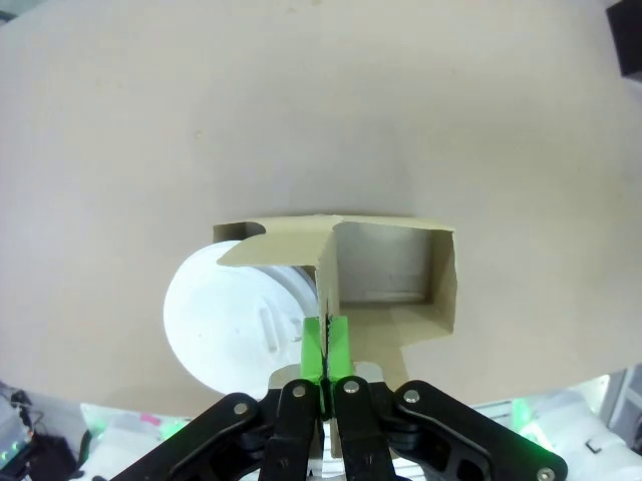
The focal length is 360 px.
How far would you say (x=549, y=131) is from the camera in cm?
35.6

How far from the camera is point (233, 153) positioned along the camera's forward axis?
36.7 cm

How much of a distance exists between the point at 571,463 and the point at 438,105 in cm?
56.5

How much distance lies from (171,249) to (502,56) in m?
0.439

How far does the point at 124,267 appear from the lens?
0.386 m

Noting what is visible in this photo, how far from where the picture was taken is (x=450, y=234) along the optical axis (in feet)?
1.092

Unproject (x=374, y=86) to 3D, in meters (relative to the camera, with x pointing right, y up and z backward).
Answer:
(0.057, 0.167, -0.355)

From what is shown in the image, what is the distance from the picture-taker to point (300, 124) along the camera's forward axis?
1.188 ft

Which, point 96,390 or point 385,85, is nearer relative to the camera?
point 385,85

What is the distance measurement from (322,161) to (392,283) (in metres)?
0.148

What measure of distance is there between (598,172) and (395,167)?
27.4 centimetres

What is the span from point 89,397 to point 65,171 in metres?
0.313

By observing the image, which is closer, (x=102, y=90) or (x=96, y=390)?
(x=102, y=90)

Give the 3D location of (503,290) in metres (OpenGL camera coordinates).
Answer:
(0.210, -0.051, -0.382)

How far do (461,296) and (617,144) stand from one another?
0.997 feet

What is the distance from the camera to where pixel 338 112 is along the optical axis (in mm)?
360

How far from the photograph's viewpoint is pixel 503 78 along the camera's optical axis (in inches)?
13.74

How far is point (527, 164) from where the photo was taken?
0.362 meters

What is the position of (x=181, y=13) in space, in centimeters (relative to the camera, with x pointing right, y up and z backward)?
(-16.4, 27.3, -34.4)

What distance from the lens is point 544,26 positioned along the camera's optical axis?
0.336 meters
